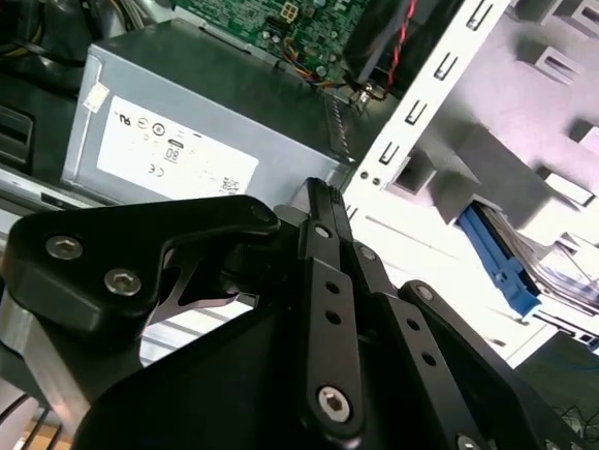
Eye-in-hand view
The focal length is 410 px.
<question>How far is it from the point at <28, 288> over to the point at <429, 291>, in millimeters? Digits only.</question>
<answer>102</answer>
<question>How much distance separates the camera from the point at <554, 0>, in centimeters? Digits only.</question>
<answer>27</answer>
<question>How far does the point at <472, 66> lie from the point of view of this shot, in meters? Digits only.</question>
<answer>0.33</answer>
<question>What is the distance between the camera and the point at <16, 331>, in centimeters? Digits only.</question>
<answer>8</answer>
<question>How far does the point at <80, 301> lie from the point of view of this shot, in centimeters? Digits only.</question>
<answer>7</answer>
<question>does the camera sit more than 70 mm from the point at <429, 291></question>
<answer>Yes.</answer>
